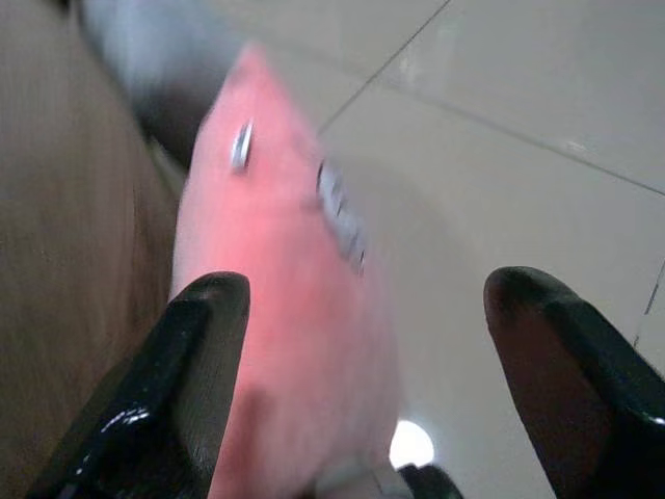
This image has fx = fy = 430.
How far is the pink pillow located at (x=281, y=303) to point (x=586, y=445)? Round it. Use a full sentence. From the pink pillow located at (x=281, y=303) to point (x=586, y=445) it is 16 centimetres.
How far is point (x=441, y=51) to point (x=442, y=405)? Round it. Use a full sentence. From point (x=441, y=51) to point (x=442, y=405) it is 66 centimetres.
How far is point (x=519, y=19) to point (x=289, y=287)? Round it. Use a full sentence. From point (x=519, y=19) to point (x=289, y=287) it is 90 centimetres.
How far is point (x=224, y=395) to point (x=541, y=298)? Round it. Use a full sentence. From point (x=224, y=395) to point (x=541, y=298) it is 6 centimetres.
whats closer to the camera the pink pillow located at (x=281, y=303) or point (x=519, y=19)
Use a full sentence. In the depth comparison of the pink pillow located at (x=281, y=303) and point (x=519, y=19), the closer one is the pink pillow located at (x=281, y=303).
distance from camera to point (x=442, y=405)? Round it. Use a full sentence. From where the picture was taken, point (x=442, y=405) is about 50 centimetres away.
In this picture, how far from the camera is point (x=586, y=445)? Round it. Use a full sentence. The range from the camera to point (x=586, y=445) is 7 centimetres.
